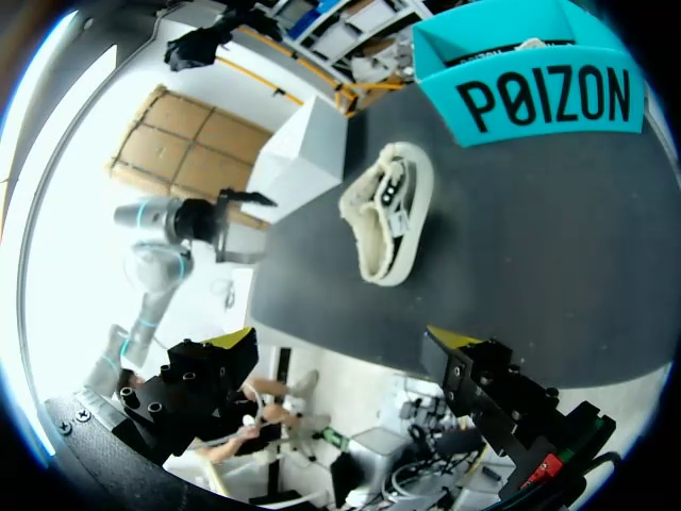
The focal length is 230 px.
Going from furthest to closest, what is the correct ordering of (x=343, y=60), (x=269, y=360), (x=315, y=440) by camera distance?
1. (x=343, y=60)
2. (x=269, y=360)
3. (x=315, y=440)

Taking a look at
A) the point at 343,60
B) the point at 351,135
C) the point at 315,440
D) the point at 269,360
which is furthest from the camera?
the point at 343,60

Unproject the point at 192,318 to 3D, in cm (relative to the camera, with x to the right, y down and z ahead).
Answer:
(-102.6, 46.6, 127.2)

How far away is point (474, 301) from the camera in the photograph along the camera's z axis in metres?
0.255

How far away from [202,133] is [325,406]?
6.997 ft

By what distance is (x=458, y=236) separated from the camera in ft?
0.983

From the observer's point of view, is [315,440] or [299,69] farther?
[299,69]

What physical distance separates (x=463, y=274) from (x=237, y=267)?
157.2 centimetres

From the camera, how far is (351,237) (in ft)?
1.559

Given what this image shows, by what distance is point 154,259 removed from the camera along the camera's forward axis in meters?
0.311

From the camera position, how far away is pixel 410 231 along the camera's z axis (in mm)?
336

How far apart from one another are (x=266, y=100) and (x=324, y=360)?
91.27 inches

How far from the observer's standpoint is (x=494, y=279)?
24.2cm

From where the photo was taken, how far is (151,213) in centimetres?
30.4

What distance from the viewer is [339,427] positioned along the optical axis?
1.149 metres

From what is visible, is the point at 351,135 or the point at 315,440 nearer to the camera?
the point at 351,135

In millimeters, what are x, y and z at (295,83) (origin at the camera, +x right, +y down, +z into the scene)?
(-446, -1682, 1767)

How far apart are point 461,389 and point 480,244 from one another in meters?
0.262

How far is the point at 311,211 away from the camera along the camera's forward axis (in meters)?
0.639

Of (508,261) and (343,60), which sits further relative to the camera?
(343,60)

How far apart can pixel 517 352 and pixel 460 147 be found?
1.109 ft

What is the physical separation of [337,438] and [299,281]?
50.61 inches

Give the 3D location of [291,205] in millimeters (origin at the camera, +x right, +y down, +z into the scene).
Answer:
(-154, -144, 691)
